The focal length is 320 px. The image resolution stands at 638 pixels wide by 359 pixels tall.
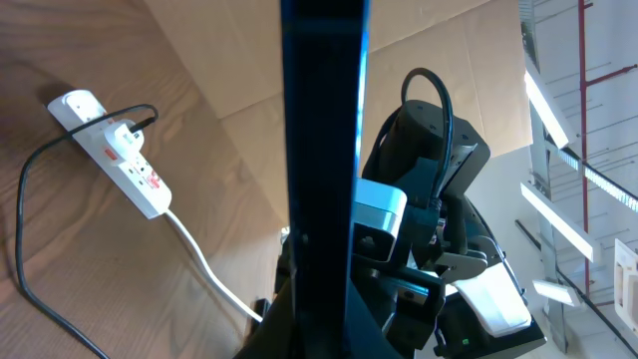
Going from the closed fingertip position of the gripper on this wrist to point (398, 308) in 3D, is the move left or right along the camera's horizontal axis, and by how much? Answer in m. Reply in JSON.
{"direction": "right", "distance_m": 0.049}

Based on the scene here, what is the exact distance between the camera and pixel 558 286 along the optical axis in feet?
12.49

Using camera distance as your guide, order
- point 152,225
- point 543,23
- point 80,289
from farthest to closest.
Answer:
point 543,23 > point 152,225 > point 80,289

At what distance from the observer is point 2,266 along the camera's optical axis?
0.31 metres

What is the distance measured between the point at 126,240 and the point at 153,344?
0.15 meters

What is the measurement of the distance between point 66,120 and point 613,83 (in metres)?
3.80

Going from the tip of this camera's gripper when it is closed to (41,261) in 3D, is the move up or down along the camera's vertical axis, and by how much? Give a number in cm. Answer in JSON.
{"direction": "down", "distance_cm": 5.4}

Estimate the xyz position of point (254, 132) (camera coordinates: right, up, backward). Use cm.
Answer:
(-18.7, 13.4, -90.9)

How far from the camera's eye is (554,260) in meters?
3.77

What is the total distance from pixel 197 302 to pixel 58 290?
0.760 feet

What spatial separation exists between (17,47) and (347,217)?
1.808 ft

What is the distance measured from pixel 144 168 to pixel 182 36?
0.44m

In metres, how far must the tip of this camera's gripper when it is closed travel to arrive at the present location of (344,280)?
0.04

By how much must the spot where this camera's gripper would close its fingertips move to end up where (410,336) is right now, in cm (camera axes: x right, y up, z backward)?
(5.7, -6.5, -10.8)

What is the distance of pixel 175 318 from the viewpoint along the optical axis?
489mm

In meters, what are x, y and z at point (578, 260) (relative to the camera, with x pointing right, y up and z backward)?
(2.969, -0.931, -3.696)

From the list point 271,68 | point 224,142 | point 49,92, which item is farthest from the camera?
point 224,142

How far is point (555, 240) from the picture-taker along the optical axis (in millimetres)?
3640

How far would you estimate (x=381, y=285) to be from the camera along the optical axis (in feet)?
0.61

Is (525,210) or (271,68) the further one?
(525,210)

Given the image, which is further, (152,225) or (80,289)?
(152,225)

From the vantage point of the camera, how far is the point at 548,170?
338.4cm

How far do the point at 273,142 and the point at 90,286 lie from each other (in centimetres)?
60.8

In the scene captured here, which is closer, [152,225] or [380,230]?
[380,230]

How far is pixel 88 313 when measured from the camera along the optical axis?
1.209 feet

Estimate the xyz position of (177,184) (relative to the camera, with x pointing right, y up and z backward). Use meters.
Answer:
(-0.272, -0.009, -0.614)

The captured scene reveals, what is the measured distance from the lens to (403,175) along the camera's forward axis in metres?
0.22
